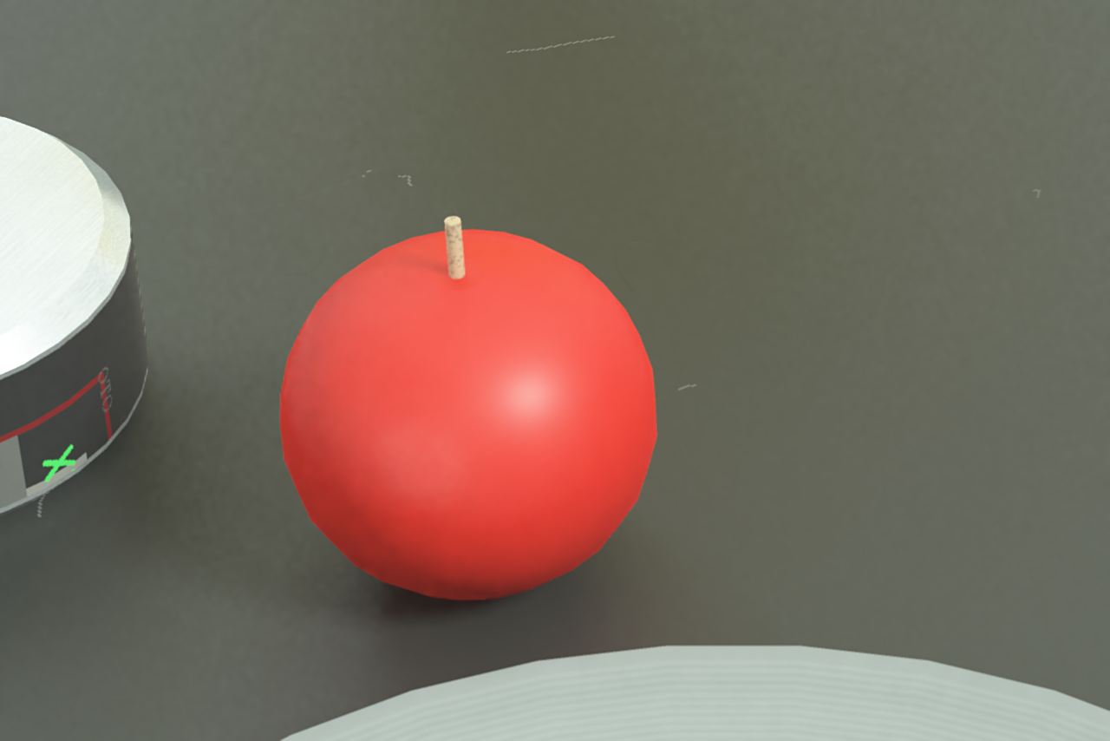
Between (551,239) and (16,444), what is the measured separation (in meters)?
0.115

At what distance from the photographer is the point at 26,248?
726mm

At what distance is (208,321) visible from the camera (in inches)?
30.16

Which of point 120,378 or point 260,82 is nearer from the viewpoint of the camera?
point 120,378

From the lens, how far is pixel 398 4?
2.773 ft

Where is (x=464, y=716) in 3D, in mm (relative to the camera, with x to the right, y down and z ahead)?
(-13, 51, 650)

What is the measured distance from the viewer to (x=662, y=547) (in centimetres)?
71.0

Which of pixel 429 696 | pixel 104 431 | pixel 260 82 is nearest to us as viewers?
pixel 429 696

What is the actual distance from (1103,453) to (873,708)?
94mm

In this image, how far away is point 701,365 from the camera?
0.748 m

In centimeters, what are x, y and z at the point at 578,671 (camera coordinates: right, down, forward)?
(0.4, 4.5, 65.5)

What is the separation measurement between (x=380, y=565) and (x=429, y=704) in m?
0.038

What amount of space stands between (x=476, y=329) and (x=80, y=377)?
83 millimetres

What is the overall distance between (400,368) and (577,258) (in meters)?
0.112

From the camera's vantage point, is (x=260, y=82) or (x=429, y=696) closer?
(x=429, y=696)

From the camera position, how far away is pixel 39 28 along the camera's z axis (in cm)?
84.5

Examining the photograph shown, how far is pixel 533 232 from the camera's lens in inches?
30.80

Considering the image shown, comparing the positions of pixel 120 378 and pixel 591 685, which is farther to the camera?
pixel 120 378

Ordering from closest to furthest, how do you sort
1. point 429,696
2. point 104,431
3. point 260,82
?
point 429,696 < point 104,431 < point 260,82

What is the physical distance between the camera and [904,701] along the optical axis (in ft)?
2.127

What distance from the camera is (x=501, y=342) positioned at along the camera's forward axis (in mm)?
670

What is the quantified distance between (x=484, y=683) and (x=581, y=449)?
0.137 ft

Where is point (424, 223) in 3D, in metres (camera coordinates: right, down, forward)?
(-0.023, -0.026, 0.786)
